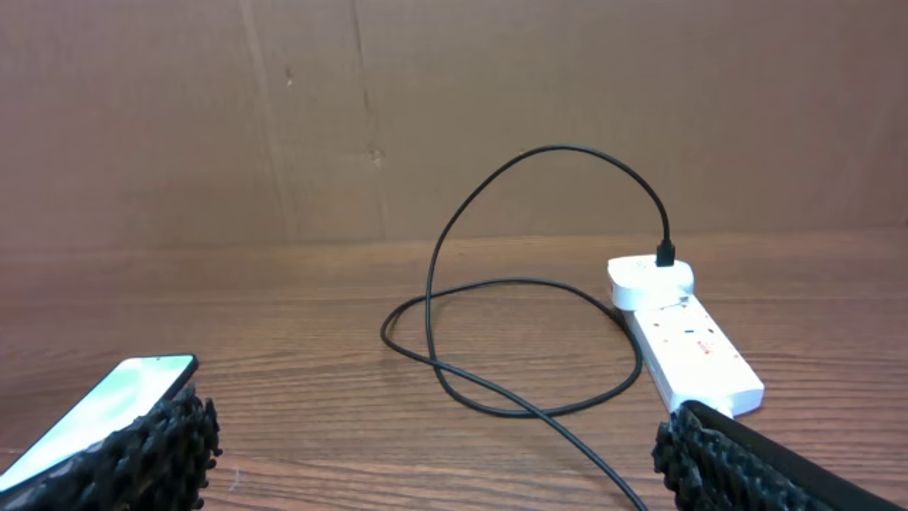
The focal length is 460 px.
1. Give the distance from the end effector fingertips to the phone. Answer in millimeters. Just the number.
408
